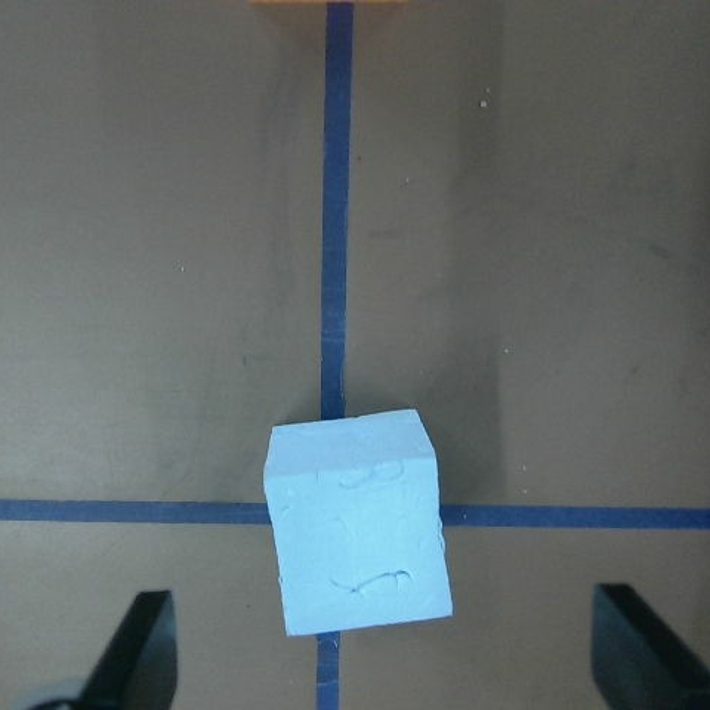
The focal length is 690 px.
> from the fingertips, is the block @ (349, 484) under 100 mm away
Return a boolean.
True
